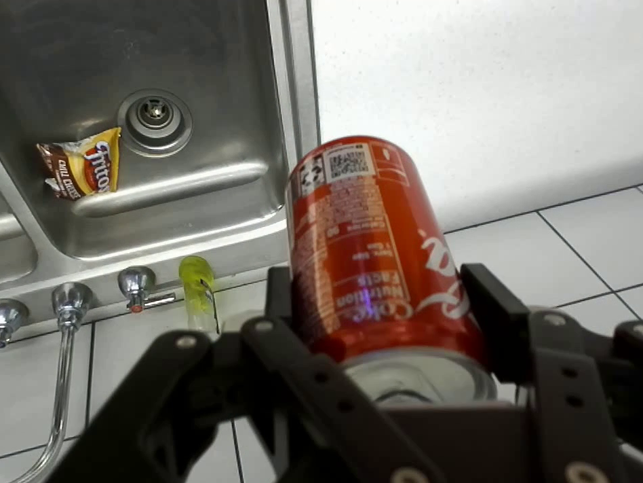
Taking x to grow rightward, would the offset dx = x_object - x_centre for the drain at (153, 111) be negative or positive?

negative

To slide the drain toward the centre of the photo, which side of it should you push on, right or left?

left

